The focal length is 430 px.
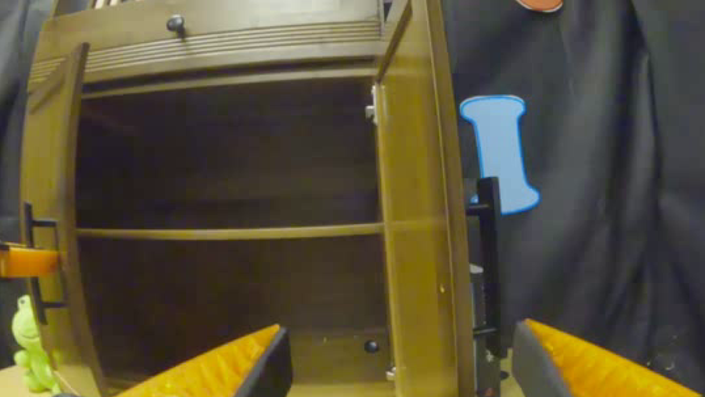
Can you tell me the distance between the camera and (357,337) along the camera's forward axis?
816 mm

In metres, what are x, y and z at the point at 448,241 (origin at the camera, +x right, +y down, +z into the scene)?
(0.052, 0.028, 0.225)

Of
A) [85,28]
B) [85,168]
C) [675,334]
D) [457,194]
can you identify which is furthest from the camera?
[675,334]

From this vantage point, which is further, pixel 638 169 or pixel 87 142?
pixel 638 169

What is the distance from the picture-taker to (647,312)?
0.888 m

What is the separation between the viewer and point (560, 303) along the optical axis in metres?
0.901

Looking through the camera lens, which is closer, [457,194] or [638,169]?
[457,194]

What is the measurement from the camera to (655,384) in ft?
0.283

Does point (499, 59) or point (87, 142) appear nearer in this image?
point (87, 142)

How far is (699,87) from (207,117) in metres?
1.098

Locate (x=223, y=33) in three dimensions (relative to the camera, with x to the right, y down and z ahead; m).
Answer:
(-0.184, -0.251, 0.518)

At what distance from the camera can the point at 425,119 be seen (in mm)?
259

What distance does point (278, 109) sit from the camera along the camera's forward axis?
71.5cm

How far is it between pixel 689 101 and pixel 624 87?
0.616 ft

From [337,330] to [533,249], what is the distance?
489 millimetres

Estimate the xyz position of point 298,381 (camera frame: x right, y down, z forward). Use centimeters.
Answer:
(-9.2, 33.1, 60.9)

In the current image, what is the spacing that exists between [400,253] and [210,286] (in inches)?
23.04

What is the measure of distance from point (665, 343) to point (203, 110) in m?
1.273

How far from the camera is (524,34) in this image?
929 mm

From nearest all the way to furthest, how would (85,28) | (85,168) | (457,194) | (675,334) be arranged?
(457,194) → (85,28) → (85,168) → (675,334)

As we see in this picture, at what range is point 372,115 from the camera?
0.506m

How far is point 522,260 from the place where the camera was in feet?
2.983

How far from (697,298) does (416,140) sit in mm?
960
